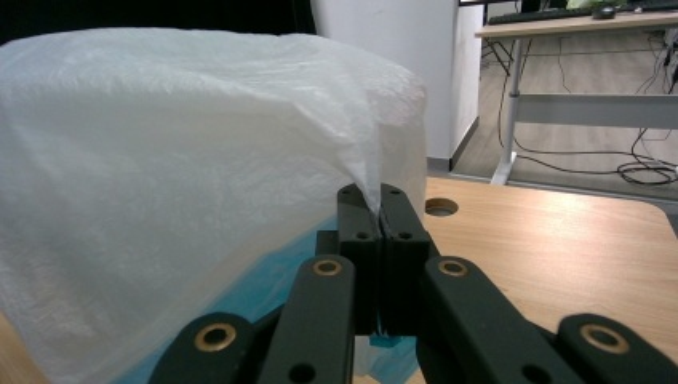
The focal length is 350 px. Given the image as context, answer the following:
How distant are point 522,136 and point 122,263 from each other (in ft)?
7.901

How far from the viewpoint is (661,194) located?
1465 millimetres

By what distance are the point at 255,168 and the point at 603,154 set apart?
7.343 feet

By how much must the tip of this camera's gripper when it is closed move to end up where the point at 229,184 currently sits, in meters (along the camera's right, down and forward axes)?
(-0.048, -0.009, 0.012)

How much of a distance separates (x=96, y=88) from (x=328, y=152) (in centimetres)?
9.3

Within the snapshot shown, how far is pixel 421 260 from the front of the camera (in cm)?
7.7

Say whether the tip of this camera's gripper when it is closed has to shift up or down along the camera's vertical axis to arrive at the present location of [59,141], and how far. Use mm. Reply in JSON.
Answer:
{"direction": "up", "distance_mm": 26}

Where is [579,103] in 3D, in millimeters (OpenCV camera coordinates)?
(1101, -403, 1574)

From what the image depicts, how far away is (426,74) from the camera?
1.737 m

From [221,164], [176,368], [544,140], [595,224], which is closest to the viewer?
[176,368]

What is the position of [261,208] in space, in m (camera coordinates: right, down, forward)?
(-0.027, 0.006, 0.121)

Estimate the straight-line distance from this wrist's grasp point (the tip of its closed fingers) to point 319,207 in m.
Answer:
0.016

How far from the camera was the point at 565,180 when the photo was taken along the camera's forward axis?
1666 millimetres

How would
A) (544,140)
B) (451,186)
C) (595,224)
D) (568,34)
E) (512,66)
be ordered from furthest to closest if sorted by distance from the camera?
1. (544,140)
2. (512,66)
3. (568,34)
4. (451,186)
5. (595,224)

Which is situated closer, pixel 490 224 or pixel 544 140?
pixel 490 224

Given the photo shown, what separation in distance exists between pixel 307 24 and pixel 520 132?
151.5 cm

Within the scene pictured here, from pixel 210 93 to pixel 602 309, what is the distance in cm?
35.6

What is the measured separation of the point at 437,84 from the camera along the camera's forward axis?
1.738 metres

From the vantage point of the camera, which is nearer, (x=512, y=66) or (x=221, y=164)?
(x=221, y=164)

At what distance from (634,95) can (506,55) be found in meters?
2.859

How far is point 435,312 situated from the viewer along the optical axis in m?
0.064

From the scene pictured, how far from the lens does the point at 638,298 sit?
306 mm

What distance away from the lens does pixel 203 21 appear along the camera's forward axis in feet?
4.699

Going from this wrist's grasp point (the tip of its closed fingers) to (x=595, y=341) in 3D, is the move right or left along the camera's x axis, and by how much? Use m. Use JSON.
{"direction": "right", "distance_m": 0.030}

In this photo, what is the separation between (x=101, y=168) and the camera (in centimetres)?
13.1

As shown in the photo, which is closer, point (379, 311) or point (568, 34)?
point (379, 311)

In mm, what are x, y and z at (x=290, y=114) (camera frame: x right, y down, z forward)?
(-15, -25, 112)
